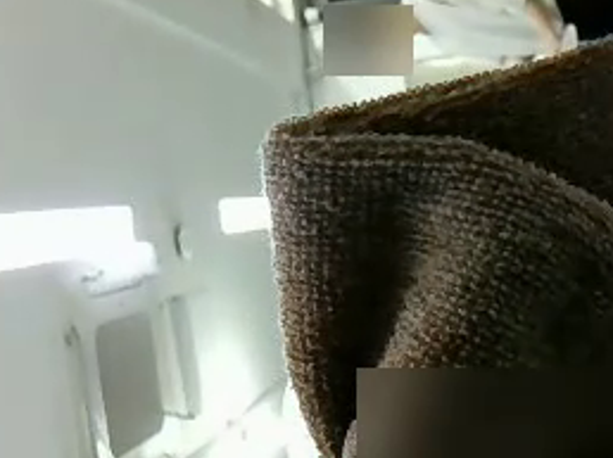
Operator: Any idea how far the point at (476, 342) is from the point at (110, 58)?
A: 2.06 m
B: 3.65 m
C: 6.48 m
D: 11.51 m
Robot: B
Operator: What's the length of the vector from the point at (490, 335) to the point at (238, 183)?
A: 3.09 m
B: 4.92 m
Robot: B
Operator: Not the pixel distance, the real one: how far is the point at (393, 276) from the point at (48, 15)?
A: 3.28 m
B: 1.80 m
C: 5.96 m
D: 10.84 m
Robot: A
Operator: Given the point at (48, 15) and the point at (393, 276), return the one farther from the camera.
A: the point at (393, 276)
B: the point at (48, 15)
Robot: B
